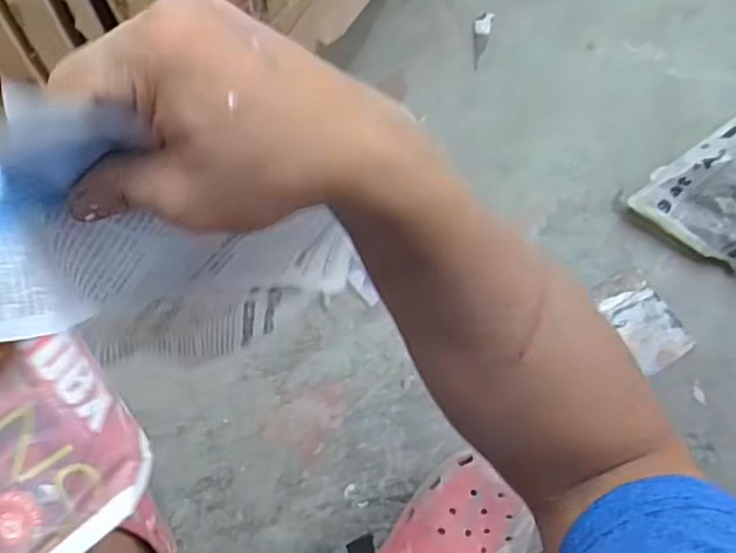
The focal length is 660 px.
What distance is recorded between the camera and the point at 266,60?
8.31 inches

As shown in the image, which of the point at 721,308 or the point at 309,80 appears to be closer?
the point at 309,80

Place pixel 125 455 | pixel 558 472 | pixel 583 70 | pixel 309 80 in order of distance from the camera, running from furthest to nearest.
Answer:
1. pixel 583 70
2. pixel 558 472
3. pixel 125 455
4. pixel 309 80

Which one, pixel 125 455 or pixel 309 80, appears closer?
pixel 309 80

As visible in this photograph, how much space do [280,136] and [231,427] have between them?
454 millimetres

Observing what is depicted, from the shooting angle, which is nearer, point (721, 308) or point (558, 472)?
point (558, 472)

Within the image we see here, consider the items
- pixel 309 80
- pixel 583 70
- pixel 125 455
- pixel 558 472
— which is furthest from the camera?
pixel 583 70

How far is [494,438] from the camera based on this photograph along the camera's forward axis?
1.024 ft

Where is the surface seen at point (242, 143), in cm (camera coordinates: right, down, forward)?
(-4.1, -4.1, 20.8)

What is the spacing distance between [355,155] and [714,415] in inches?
24.15

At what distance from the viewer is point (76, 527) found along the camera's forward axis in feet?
0.822

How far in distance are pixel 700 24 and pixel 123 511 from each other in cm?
65.8

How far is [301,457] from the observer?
0.618 m

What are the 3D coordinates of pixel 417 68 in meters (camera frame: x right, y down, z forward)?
(0.038, -0.188, 0.641)

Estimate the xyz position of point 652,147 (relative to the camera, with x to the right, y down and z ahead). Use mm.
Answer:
(249, -113, 663)

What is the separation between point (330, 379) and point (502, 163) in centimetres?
26.0

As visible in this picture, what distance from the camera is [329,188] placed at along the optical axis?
0.220m

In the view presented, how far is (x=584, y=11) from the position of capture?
664 millimetres

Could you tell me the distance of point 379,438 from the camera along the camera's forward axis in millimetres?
630

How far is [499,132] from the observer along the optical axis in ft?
2.158

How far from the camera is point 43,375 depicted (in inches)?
9.25

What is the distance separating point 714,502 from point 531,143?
0.436m
